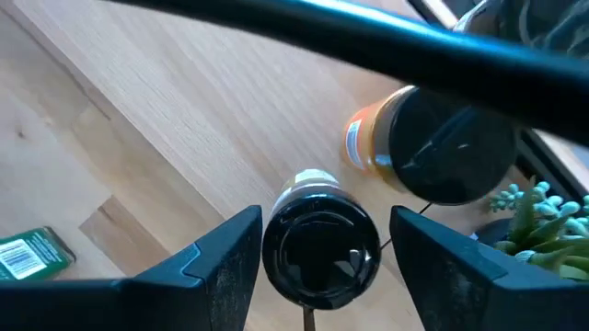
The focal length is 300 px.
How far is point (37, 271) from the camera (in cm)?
22.3
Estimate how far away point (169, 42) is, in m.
0.202
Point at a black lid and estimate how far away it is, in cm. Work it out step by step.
Position in the image: (453, 151)
Opposite edges: (390, 129), (506, 174)
Size in the image = √((506 − 390)² + (174 − 129)²) = 124 px
Real size ≈ 4.3 cm
Distance = focal length × real size / size in the image = 300 × 4.3 / 124 = 10.4 cm
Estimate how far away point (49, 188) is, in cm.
25.7
